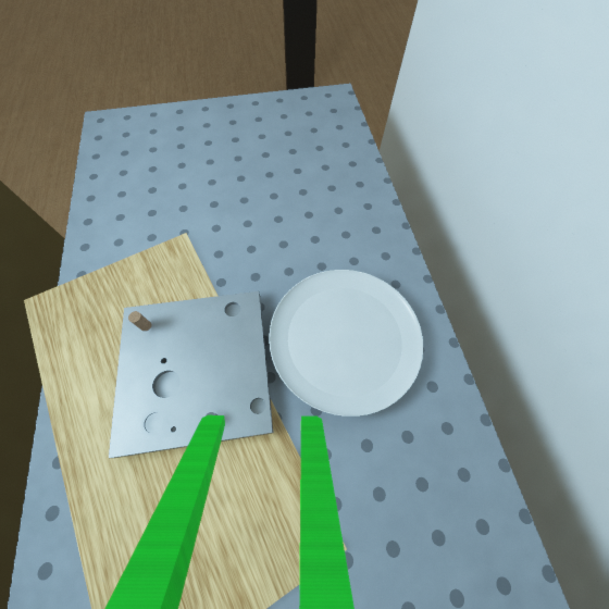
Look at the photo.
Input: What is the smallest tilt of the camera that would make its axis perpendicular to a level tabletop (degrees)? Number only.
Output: 25
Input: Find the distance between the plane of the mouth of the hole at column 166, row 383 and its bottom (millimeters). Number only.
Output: 9
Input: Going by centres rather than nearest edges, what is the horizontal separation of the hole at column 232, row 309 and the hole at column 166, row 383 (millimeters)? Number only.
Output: 135
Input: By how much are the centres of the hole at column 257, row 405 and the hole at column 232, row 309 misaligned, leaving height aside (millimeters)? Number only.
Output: 146
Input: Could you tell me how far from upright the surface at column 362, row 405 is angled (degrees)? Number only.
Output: 67
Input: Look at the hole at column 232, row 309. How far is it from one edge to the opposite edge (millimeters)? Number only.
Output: 24
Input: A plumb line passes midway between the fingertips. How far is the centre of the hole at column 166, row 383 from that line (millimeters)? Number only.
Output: 184
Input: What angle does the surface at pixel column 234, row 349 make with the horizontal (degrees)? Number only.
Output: 0
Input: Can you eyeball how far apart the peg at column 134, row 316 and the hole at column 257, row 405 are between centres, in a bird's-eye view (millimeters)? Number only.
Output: 203
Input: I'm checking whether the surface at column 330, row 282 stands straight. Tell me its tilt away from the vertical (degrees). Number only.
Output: 69
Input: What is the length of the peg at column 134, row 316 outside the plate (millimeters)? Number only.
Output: 35
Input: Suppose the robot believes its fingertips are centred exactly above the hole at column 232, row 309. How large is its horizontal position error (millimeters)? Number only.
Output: 205
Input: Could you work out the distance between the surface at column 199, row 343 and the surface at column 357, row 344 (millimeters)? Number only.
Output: 228
